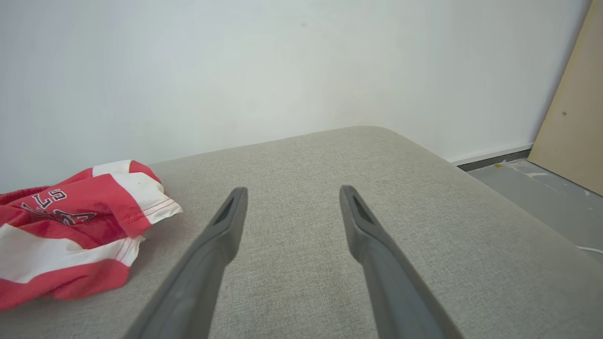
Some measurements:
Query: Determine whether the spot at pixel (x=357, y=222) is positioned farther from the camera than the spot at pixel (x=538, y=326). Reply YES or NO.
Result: NO
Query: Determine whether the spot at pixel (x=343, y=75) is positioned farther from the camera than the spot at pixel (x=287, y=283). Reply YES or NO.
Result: YES
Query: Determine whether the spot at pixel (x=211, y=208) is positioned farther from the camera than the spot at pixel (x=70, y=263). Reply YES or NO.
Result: YES
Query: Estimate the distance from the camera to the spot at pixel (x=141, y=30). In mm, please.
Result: Estimated at 476 mm.
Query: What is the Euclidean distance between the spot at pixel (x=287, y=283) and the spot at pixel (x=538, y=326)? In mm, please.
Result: Approximately 186 mm.
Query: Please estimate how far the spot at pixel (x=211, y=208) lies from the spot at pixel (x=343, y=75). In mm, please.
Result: ~517 mm
